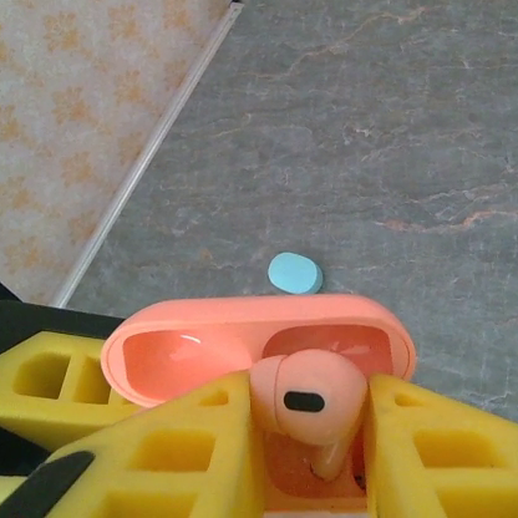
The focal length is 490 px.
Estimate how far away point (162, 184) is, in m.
0.676
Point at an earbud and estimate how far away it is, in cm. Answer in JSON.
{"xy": [308, 392], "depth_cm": 8.0}
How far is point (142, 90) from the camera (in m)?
0.757
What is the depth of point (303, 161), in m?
0.598
